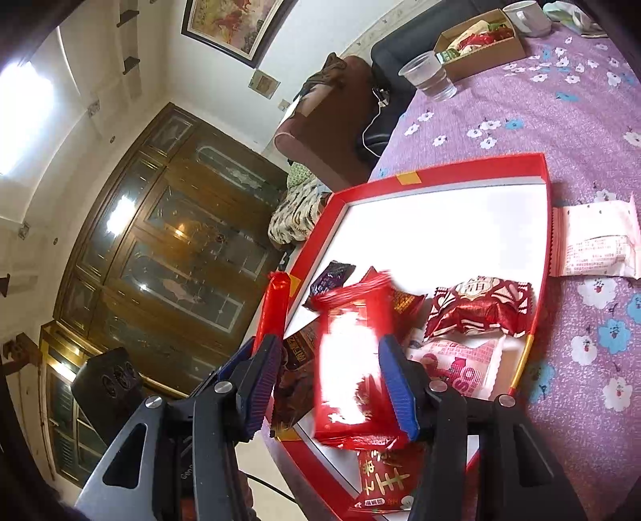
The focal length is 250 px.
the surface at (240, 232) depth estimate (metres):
2.95
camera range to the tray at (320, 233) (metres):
0.32
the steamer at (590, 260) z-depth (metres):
no steamer in this image
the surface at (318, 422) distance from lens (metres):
0.12
